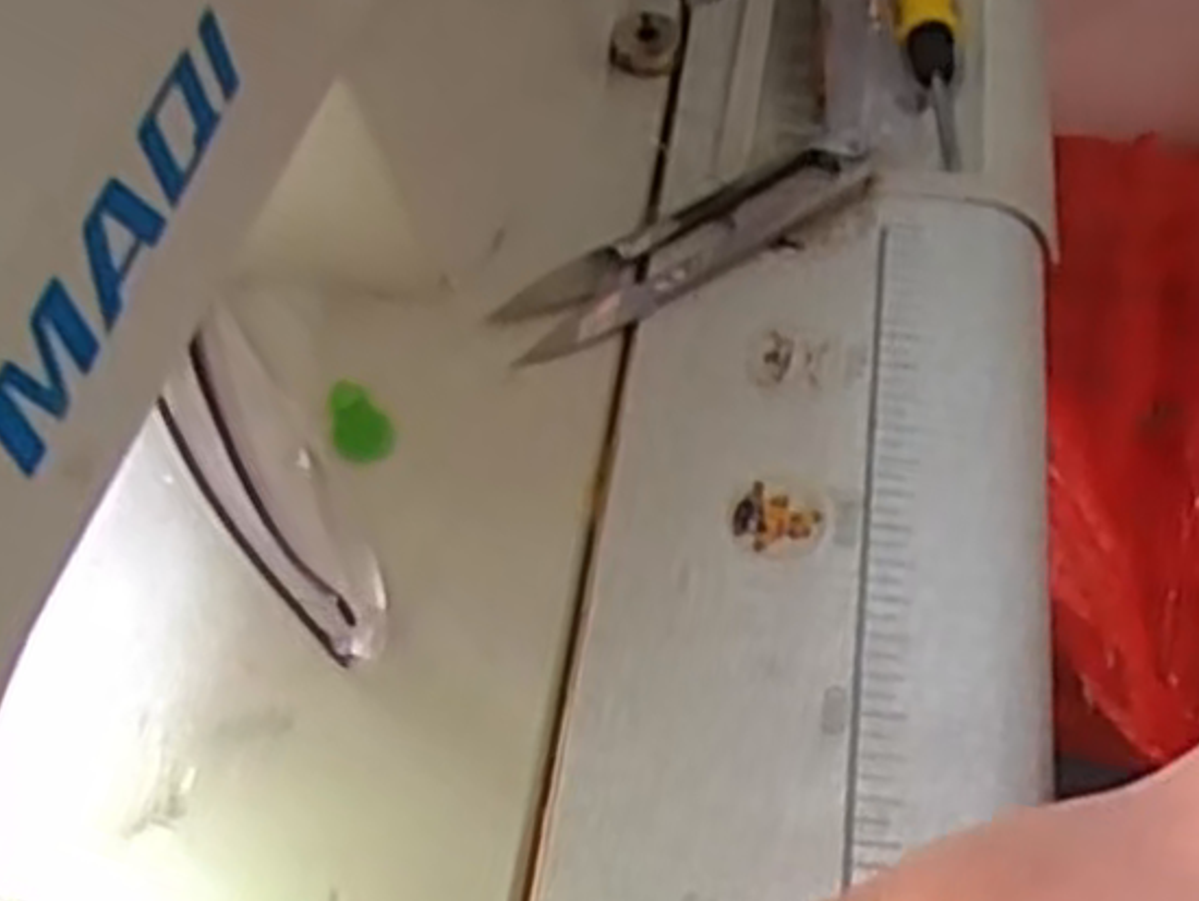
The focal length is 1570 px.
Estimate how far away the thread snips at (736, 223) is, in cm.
43.9
